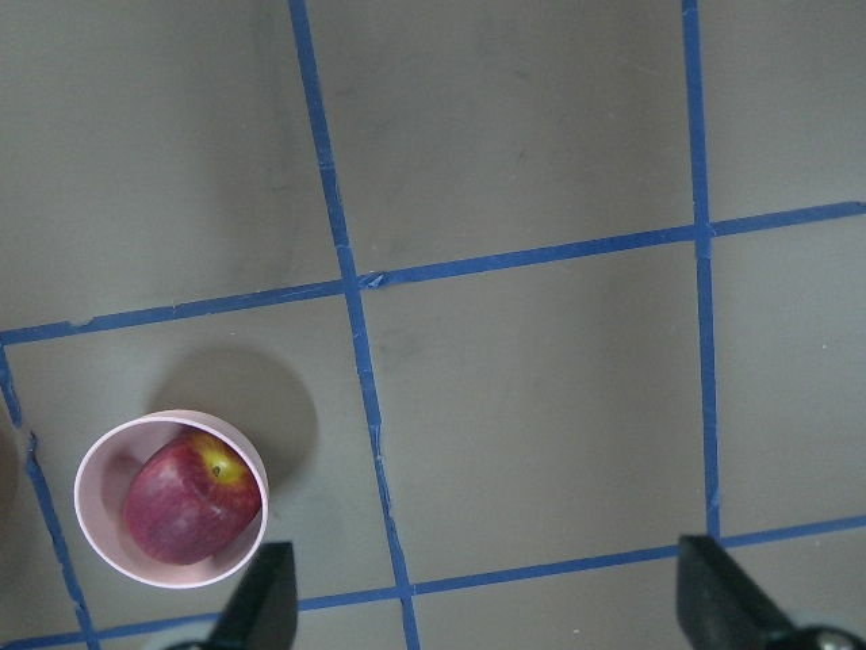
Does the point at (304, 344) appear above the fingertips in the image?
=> yes
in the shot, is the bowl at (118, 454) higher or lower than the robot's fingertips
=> higher
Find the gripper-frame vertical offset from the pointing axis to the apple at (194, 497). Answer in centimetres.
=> down by 6 centimetres
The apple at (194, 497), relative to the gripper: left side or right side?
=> left
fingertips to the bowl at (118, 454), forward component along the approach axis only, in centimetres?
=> 24 centimetres
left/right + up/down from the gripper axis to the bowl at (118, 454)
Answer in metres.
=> left by 0.22 metres and down by 0.05 metres
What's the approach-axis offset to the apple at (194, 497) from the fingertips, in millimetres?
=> 204 millimetres
